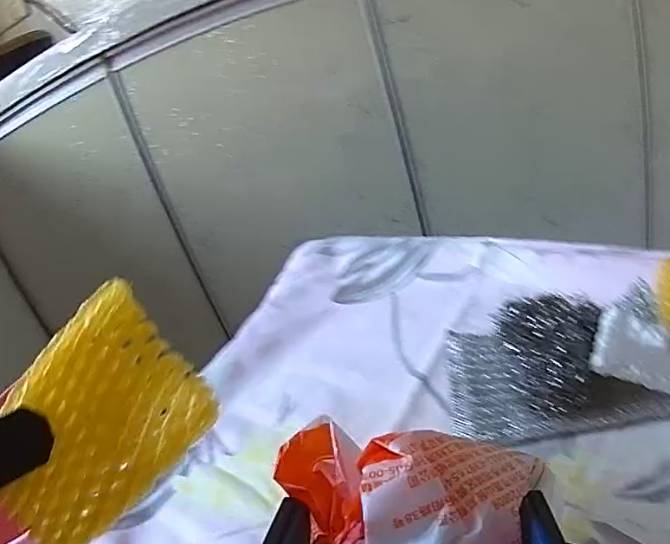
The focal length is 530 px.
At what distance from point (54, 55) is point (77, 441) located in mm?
800

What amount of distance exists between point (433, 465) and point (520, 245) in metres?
0.279

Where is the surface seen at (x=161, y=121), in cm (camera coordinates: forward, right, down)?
(79.8, -27.7, -24.5)

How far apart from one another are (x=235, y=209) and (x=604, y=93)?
0.615 metres

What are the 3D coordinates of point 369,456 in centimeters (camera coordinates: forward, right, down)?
(11.0, 0.7, 3.9)

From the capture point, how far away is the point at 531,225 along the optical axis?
856 millimetres

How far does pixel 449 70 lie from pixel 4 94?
28.48 inches

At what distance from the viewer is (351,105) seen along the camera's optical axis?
77.8 centimetres

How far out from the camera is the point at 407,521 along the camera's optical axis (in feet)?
0.313

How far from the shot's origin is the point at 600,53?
697mm

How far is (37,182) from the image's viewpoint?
0.849 m

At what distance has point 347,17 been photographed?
2.336ft

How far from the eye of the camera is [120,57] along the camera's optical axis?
0.744 metres

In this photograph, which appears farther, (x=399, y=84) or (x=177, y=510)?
(x=399, y=84)

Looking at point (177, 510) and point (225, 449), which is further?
point (225, 449)

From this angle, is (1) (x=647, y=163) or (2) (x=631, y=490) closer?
(2) (x=631, y=490)

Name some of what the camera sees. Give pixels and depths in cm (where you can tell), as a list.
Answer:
- grey mesh net (531, 354)
- crumpled orange-and-white plastic bag (410, 501): 9.7 cm

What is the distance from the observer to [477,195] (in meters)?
0.837
